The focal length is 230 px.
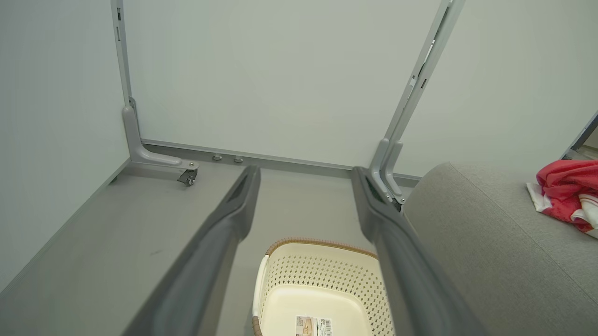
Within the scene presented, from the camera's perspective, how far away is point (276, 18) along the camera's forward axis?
687mm

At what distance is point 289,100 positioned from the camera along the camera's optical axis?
82.8 cm

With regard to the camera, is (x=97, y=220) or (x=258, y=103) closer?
(x=97, y=220)

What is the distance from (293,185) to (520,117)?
102.8 cm

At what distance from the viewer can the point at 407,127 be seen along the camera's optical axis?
0.94 meters

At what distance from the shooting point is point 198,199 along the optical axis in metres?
0.76

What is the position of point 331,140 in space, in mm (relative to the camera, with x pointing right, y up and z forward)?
(130, 87, 937)

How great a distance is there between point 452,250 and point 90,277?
2.749 feet

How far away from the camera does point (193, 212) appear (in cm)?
70.9

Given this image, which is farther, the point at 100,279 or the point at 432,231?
the point at 432,231

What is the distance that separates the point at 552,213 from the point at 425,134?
57.4 cm

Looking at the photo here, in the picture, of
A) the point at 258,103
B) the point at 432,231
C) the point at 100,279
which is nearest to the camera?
the point at 100,279

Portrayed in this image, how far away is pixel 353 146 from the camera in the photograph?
37.94 inches

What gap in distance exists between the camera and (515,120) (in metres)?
0.96

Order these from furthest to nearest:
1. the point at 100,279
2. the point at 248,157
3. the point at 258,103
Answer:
1. the point at 248,157
2. the point at 258,103
3. the point at 100,279

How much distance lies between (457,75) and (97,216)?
127.6cm

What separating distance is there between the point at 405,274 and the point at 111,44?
30.74 inches

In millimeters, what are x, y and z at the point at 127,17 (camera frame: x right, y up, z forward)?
(-501, 421, 636)

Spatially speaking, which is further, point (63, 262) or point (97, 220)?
point (97, 220)

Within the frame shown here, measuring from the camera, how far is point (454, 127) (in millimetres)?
959

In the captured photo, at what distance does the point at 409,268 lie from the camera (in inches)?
2.51

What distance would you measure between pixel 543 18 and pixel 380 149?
726 millimetres

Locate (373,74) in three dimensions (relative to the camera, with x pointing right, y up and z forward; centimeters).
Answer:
(26.1, 30.9, 81.2)
